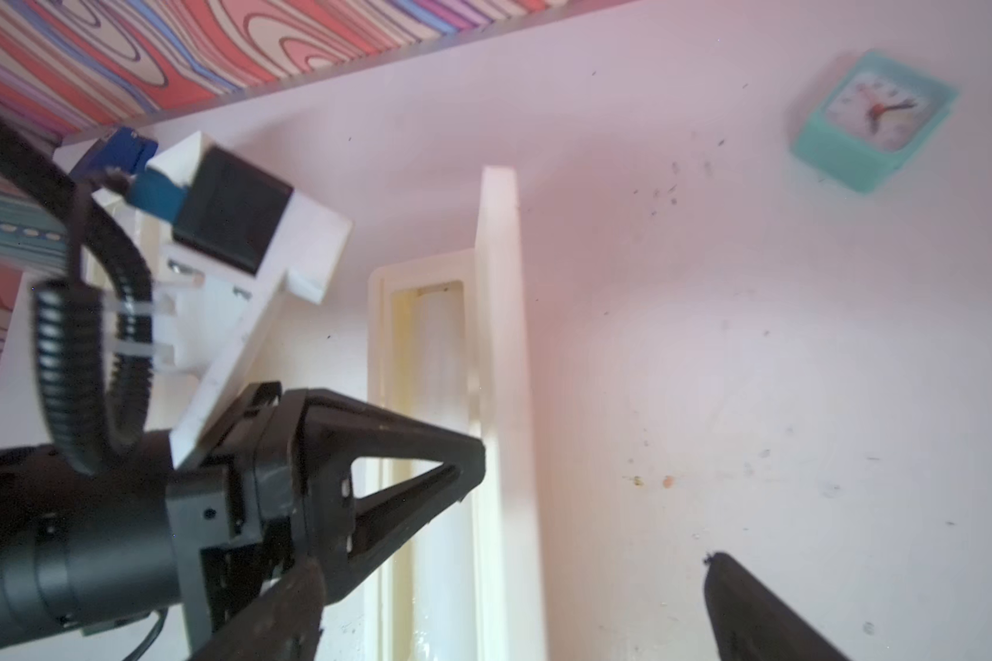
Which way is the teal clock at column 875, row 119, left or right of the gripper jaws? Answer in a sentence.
In the photo, the teal clock at column 875, row 119 is found to the right of the gripper.
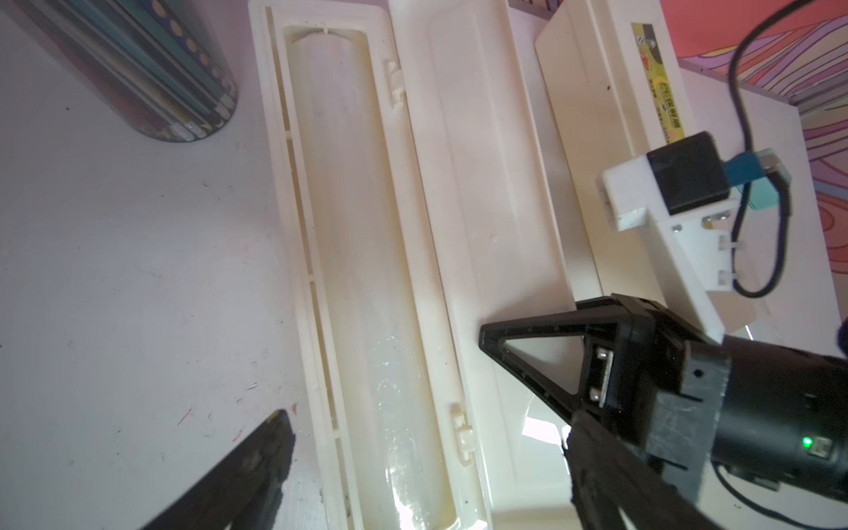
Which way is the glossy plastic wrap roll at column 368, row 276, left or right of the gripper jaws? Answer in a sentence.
In the photo, the glossy plastic wrap roll at column 368, row 276 is found to the left of the gripper.
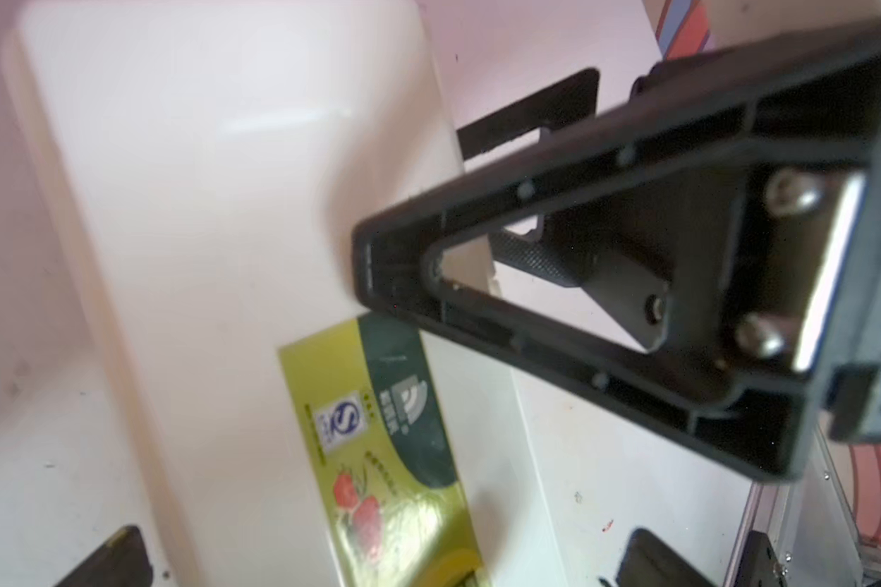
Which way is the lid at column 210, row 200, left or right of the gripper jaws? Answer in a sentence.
In the photo, the lid at column 210, row 200 is found to the left of the gripper.
